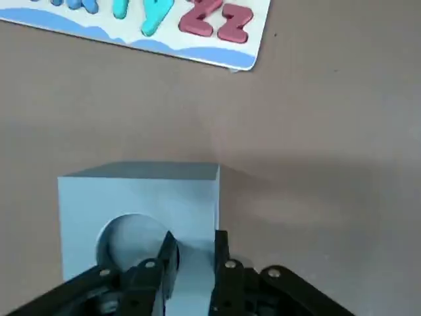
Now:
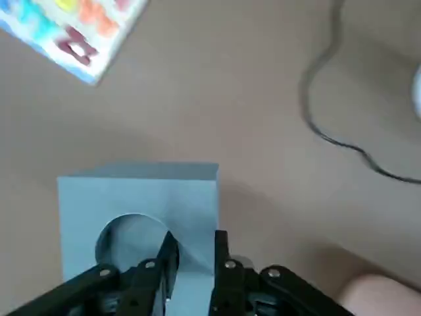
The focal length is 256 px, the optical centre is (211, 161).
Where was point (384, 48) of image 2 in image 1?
out of view
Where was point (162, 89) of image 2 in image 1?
[375, 34]
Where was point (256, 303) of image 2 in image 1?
on the gripper
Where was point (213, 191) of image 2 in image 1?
moved
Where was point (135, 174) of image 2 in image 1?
moved
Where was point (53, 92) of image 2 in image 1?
[199, 108]
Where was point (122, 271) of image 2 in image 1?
moved
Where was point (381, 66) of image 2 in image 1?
out of view
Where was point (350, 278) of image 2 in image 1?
out of view
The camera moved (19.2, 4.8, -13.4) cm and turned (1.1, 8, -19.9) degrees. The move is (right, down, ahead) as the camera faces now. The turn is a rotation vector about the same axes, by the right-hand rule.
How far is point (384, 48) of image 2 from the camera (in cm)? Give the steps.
Match in image 1: out of view, so can't triangulate
Estimated depth ~ 35.1 cm
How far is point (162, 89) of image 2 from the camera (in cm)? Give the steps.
Match in image 1: (375, 34)
Lens distortion: small
Without the rotation = (375, 34) rotated by (-1.1, -8, 19.9) degrees = (357, 102)
Shift in x = 357 - 162 = 195 px
Pixels from centre = 357 - 211 = 146 px
Depth = (focal length * move right - pixels from centre * move ahead) / shift = (256 * 19.2 - 146 * (-13.4)) / 195 = (4915.2 - (-1956.4)) / 195 = 6871.6 / 195 = 35.2 cm
